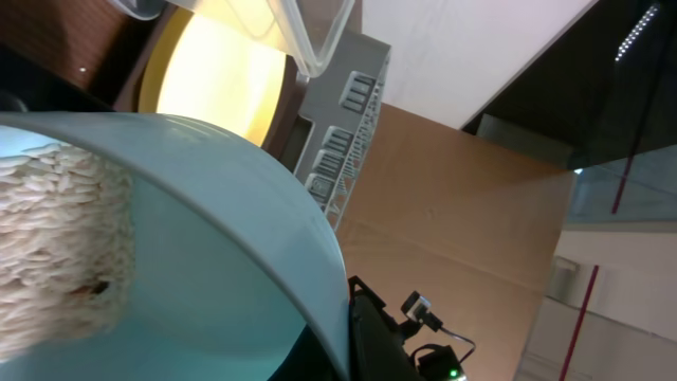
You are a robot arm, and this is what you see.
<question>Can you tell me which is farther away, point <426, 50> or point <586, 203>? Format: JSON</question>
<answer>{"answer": "point <586, 203>"}</answer>
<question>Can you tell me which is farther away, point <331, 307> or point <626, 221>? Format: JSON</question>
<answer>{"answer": "point <626, 221>"}</answer>
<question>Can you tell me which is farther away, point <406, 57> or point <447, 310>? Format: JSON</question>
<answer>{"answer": "point <447, 310>"}</answer>
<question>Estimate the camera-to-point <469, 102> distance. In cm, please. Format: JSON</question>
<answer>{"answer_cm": 94.3}</answer>
